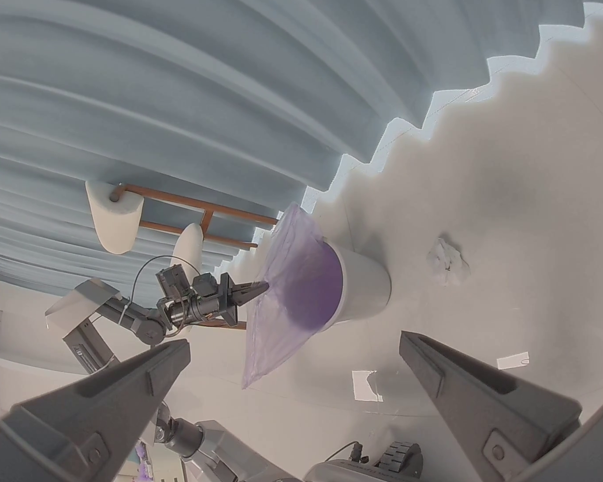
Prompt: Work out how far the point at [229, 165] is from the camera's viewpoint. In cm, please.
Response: 74

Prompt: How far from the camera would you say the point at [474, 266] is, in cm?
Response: 46

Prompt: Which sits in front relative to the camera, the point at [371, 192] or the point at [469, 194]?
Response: point at [469, 194]

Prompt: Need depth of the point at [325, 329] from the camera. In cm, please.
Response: 45

